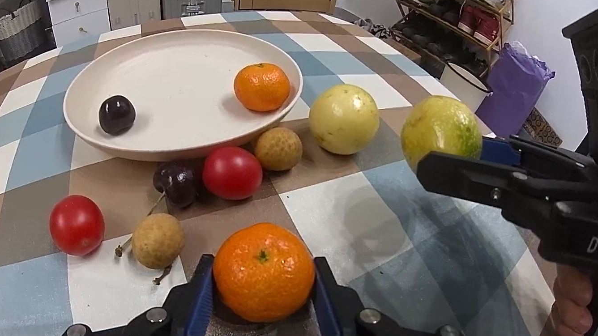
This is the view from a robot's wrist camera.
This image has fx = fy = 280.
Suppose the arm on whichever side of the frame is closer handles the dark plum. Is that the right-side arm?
no
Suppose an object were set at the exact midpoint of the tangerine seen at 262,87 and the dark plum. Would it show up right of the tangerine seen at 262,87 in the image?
no
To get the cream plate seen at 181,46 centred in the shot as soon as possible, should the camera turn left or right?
left
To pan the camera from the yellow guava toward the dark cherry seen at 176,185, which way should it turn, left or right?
left
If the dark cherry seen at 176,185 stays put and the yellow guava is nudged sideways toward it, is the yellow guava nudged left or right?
left
